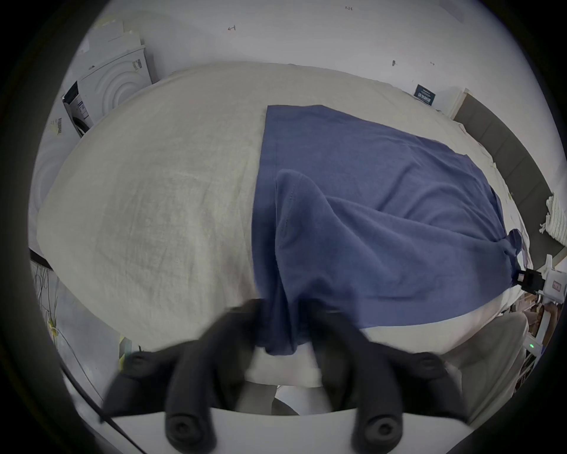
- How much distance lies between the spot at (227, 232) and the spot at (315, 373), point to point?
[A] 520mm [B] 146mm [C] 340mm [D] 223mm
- B
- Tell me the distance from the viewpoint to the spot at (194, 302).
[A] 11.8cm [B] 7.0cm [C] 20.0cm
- A
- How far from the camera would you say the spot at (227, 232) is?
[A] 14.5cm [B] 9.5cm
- A
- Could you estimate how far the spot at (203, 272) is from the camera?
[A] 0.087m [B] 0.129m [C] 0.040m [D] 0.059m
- B
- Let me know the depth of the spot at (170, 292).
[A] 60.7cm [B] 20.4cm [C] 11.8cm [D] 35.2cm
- C
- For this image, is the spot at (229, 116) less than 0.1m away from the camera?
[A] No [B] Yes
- A
